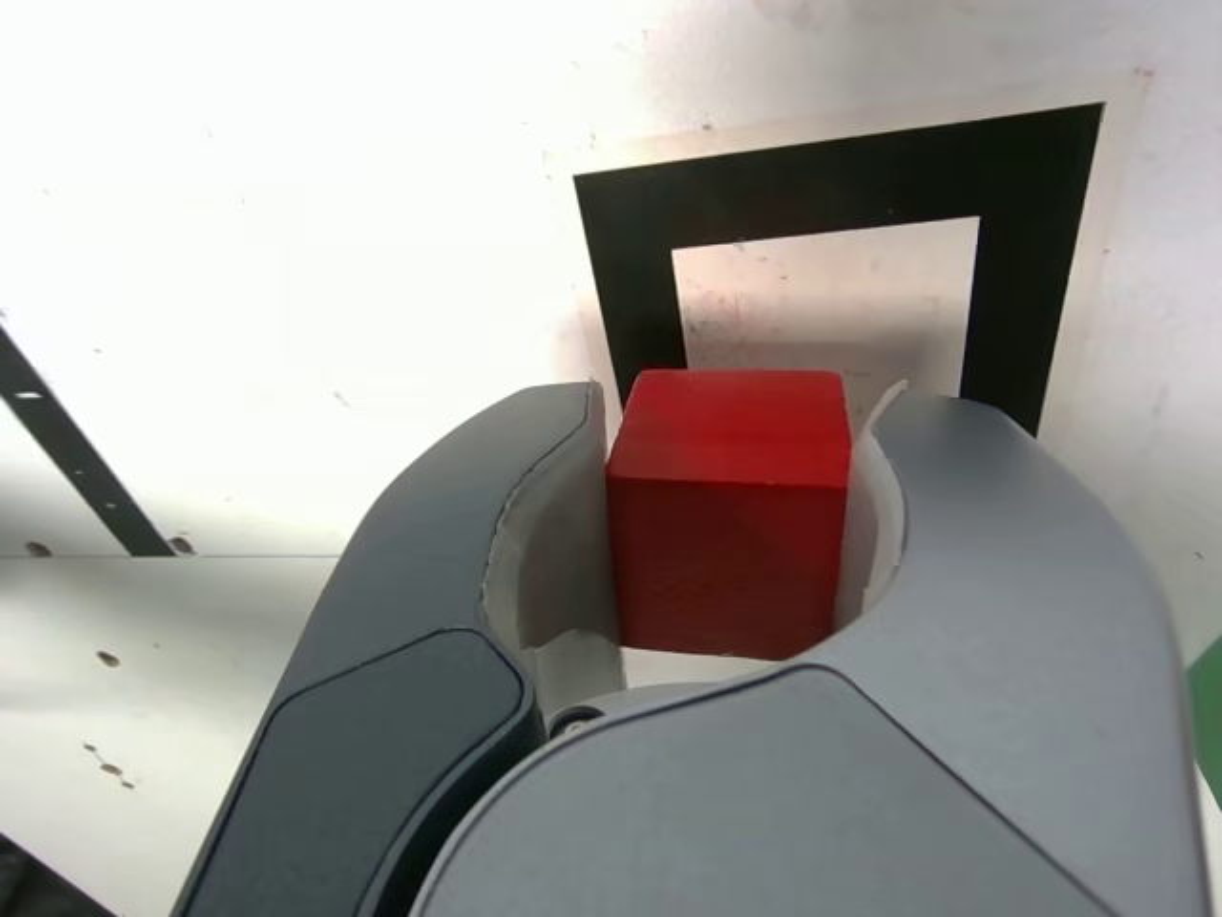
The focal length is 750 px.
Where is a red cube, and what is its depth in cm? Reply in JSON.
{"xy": [730, 505], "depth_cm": 11.1}
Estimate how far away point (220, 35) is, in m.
0.147
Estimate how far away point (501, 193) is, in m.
0.158
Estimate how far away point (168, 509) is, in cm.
24.4
